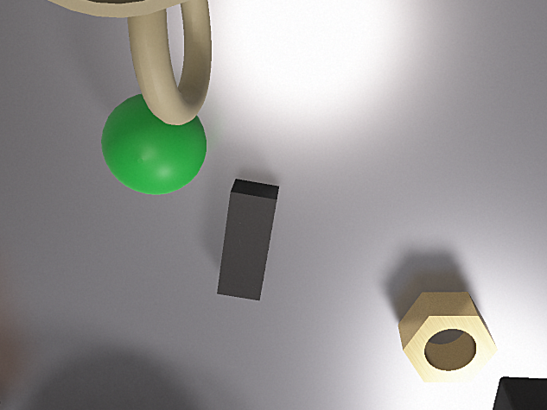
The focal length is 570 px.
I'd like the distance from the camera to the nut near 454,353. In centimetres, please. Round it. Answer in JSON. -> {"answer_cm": 28}
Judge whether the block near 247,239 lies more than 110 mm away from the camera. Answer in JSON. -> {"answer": true}
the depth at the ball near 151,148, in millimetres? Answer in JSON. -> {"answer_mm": 213}
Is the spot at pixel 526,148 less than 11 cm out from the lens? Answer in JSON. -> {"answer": false}
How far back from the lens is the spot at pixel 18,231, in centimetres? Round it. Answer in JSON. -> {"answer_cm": 28}
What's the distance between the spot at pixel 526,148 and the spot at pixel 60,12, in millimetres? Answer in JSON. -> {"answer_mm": 202}
